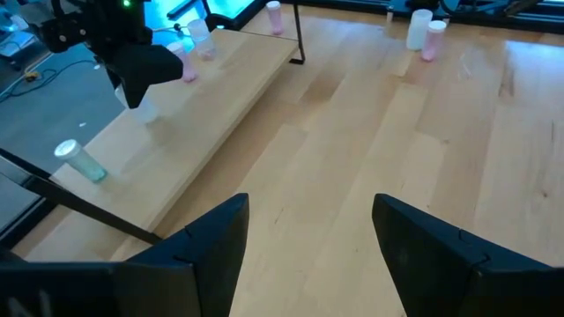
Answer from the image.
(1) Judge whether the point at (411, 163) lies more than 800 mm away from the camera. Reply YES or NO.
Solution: NO
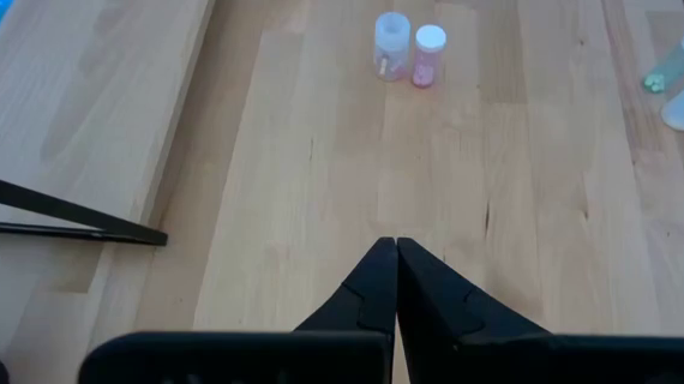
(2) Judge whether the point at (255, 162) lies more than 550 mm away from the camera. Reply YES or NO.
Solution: NO
